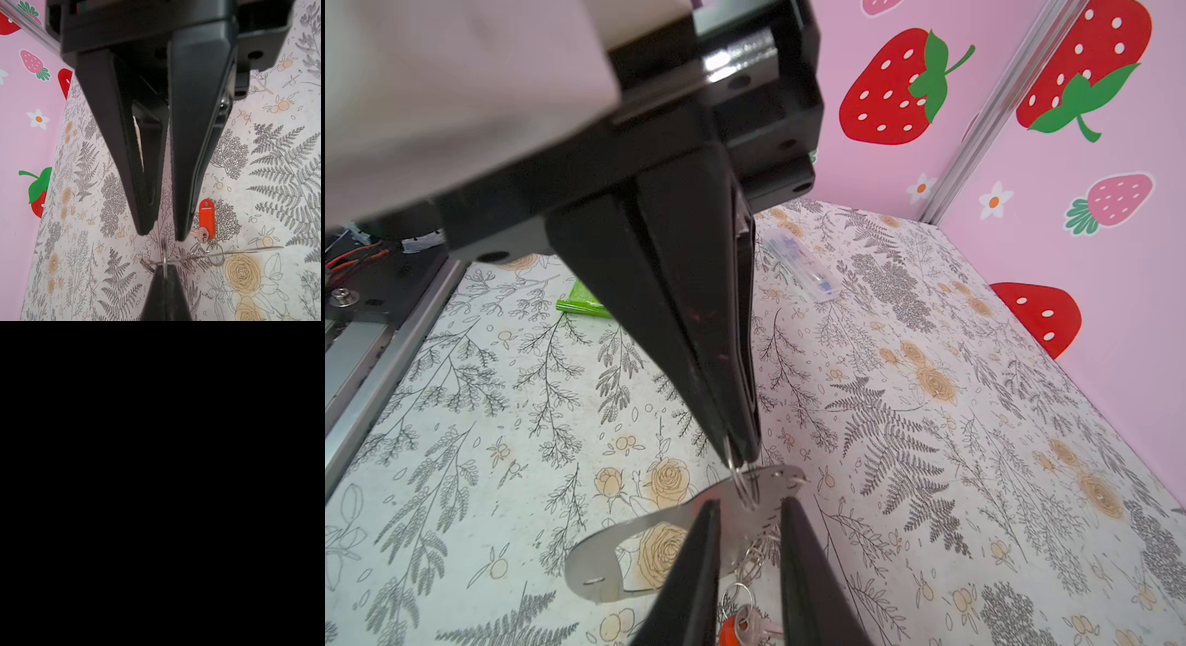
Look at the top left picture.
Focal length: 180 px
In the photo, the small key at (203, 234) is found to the right of the gripper.
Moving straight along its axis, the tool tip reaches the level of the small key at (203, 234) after 117 mm.
